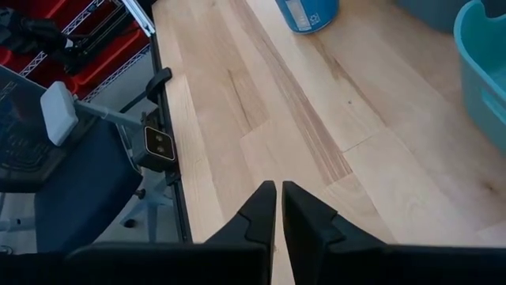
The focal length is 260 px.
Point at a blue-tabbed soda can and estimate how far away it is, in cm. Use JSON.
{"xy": [308, 14], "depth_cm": 28.8}
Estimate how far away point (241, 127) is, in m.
0.311
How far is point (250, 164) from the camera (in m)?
0.284
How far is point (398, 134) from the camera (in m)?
0.220
